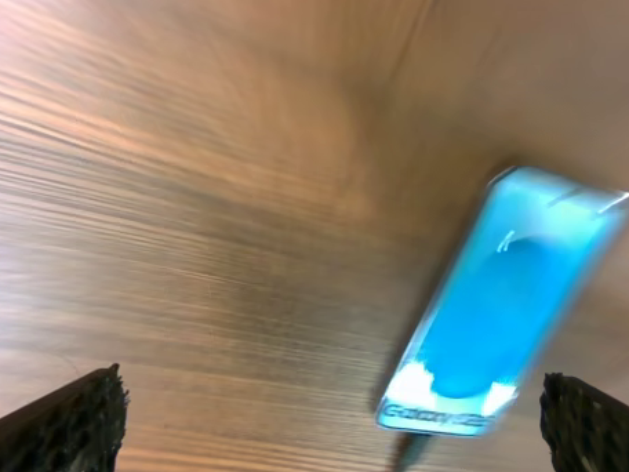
In terms of distance to the camera, between the point at (575, 123) and the point at (599, 260) the larger belongs to the point at (599, 260).
Checking the point at (131, 191) against the point at (545, 370), the one with less depth is the point at (131, 191).
The camera depth at the point at (82, 341) is 187 mm.
Out of the point at (271, 39) and the point at (279, 217), closest to the camera is the point at (271, 39).
From the point at (545, 370) to the point at (575, 123) it is 141 mm.
Measured point to point, the point at (82, 341) and the point at (271, 39) are 140 mm apart.
The direct distance between the point at (131, 191) and the point at (279, 217) works out to 54 mm.
